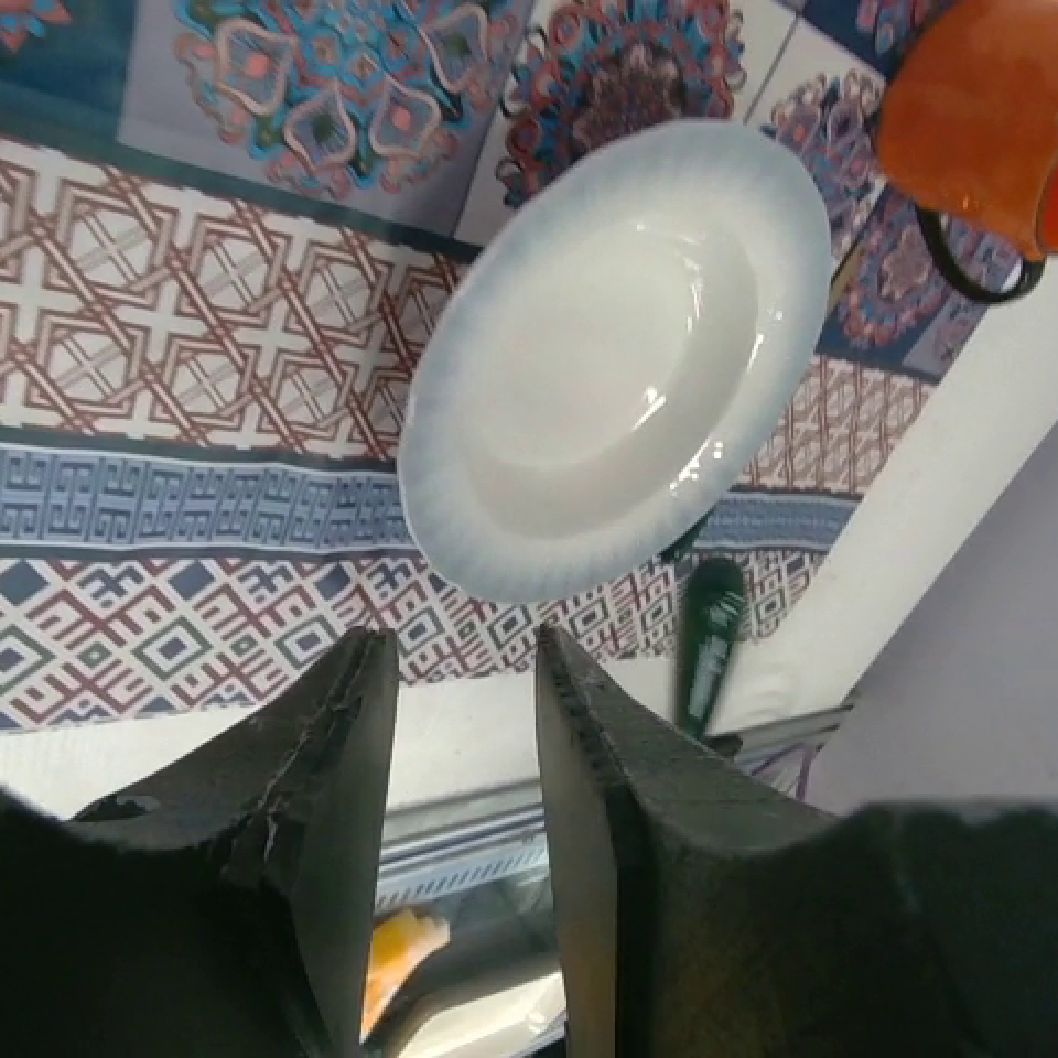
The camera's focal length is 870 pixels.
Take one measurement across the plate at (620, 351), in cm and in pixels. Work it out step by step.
Real span ≈ 20.0 cm
Opposite edges: (451, 580), (773, 144)
Span in pixels = √((773 − 451)² + (580 − 144)²) = 542 px
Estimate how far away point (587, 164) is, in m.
0.268
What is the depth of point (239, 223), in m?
0.263
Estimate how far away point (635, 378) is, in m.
0.388
